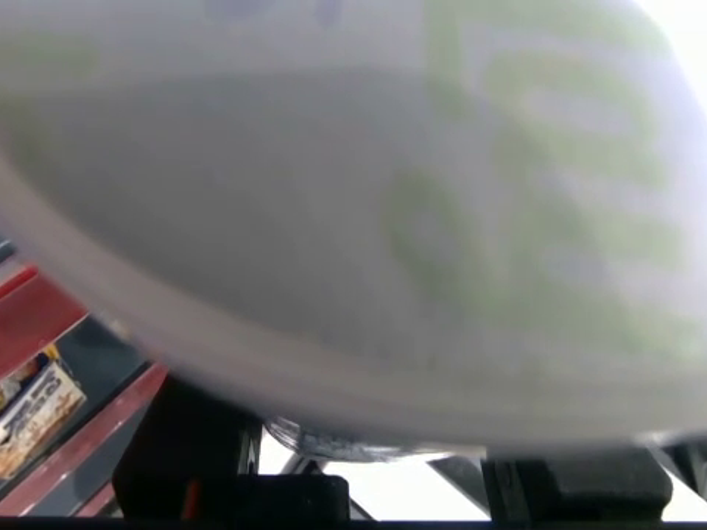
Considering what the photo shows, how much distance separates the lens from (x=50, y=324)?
201 millimetres

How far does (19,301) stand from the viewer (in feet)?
0.60

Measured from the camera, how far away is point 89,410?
0.50 meters

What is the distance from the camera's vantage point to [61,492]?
0.50 meters

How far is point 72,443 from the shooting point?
489 millimetres

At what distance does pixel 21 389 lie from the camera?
35.8cm

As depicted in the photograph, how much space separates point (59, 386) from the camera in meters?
0.42

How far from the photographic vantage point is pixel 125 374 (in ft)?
1.74
